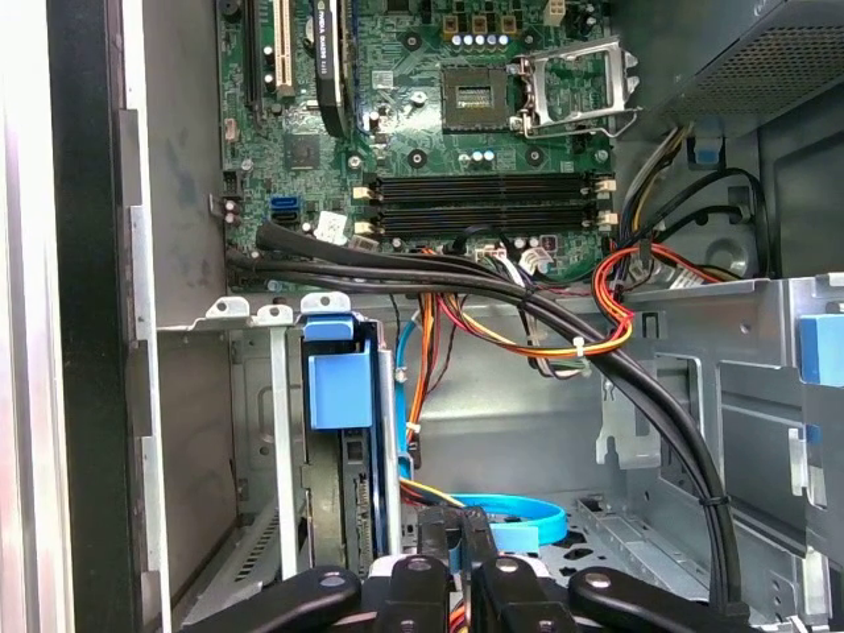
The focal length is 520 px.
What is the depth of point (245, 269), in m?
0.298
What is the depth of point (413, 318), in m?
0.296
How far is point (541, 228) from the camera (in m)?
0.326
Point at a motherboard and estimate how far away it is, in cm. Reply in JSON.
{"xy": [373, 112], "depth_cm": 31.6}
